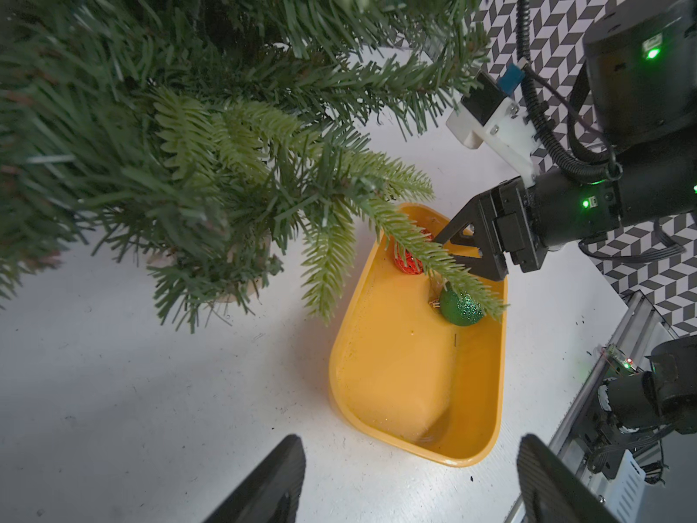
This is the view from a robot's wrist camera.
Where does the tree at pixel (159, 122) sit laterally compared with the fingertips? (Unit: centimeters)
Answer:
left by 7.2 centimeters
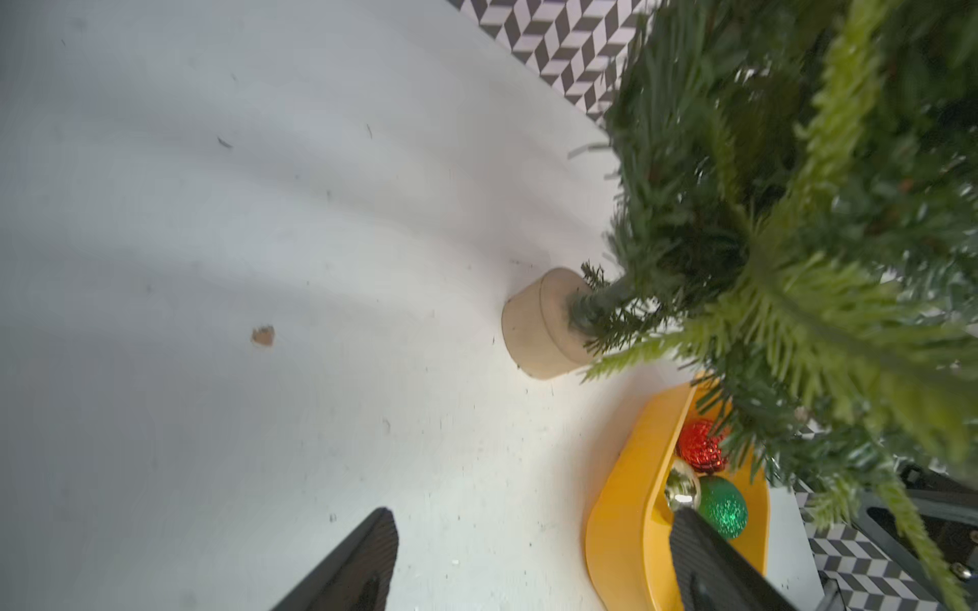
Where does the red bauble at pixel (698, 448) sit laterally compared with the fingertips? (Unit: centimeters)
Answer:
right by 21.3 centimeters
